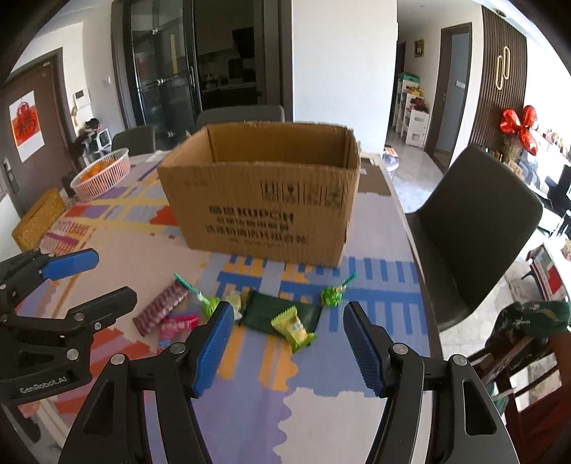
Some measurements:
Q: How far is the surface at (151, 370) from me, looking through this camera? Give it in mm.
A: Around 62 millimetres.
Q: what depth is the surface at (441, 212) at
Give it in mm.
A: I'd estimate 604 millimetres.
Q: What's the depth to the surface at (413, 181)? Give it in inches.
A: 78.8 inches or so.
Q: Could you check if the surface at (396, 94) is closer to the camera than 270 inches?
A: yep
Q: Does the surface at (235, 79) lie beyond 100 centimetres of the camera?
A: yep
